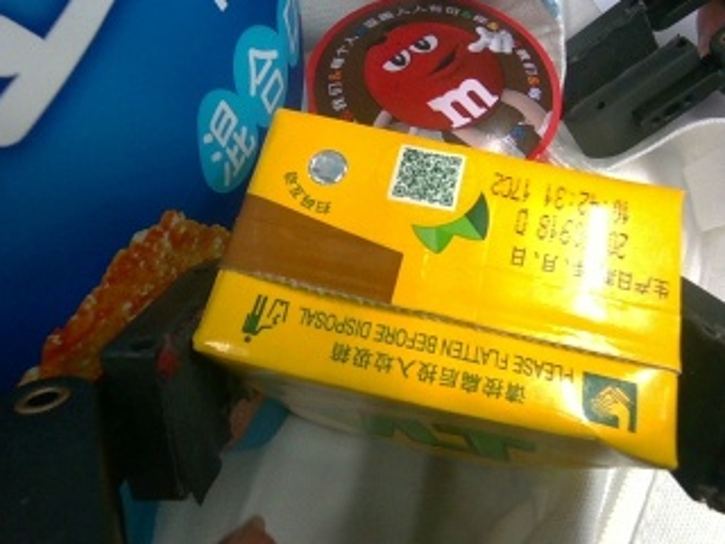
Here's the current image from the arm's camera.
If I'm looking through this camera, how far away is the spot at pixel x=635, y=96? 0.146 m
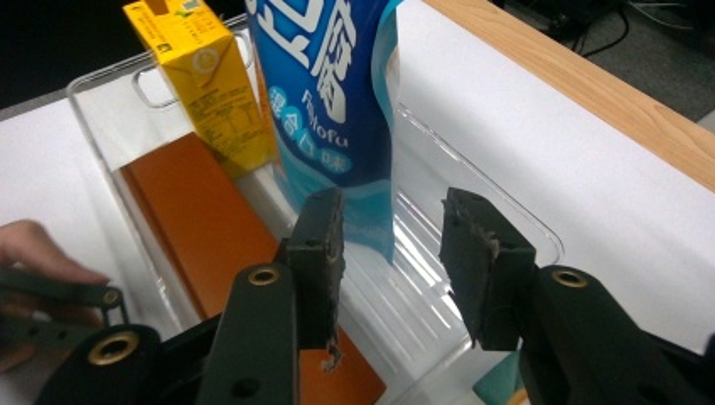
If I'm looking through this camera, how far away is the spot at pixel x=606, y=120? 0.338 m
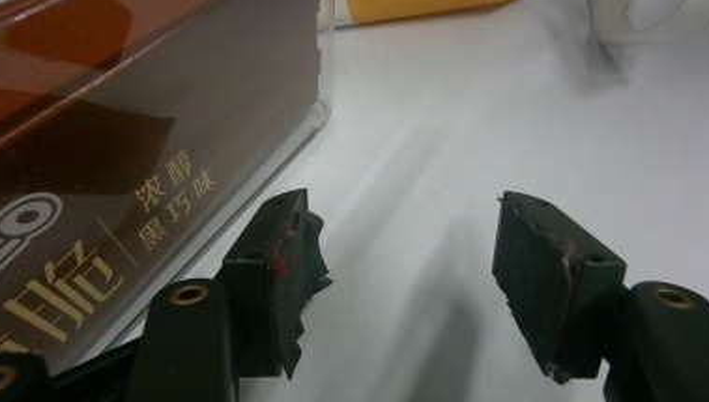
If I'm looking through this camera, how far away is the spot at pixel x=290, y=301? 0.076 m
